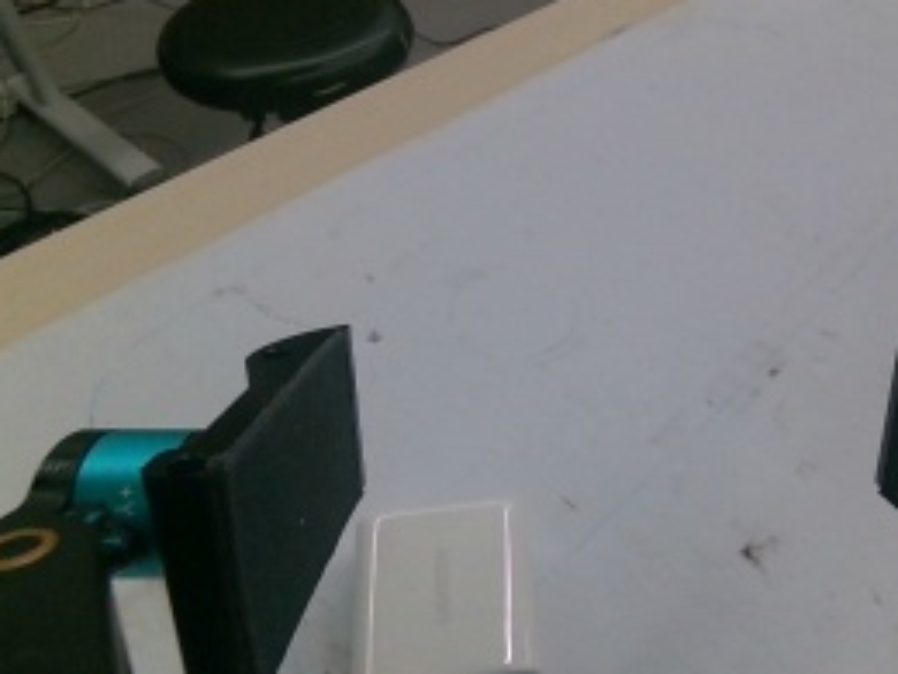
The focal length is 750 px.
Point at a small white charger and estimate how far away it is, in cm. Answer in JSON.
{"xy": [447, 627], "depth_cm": 18.6}
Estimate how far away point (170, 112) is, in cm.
150.8
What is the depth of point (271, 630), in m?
0.075
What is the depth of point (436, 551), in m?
0.199
